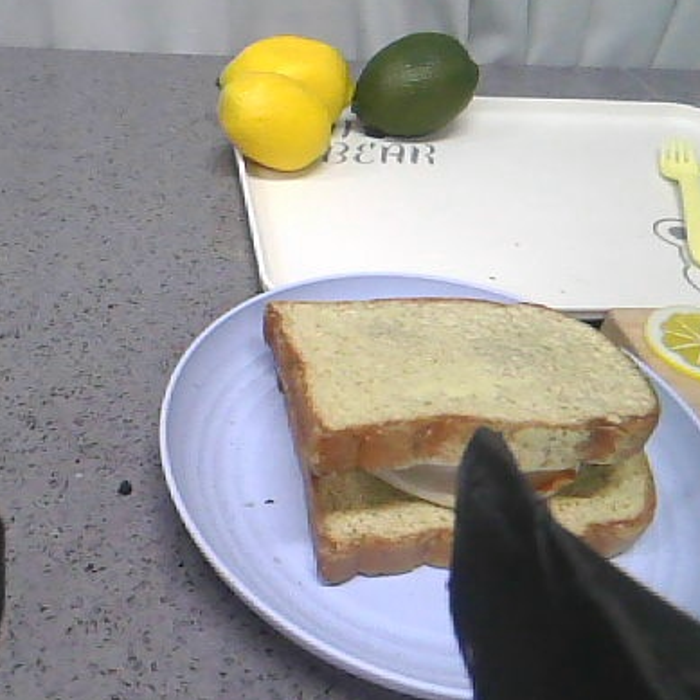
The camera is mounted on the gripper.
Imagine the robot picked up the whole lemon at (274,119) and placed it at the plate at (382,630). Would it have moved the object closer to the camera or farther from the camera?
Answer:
Closer.
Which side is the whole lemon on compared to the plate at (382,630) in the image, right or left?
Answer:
Left.
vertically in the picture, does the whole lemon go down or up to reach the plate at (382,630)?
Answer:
Down.
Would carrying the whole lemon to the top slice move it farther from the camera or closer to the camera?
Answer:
Closer.
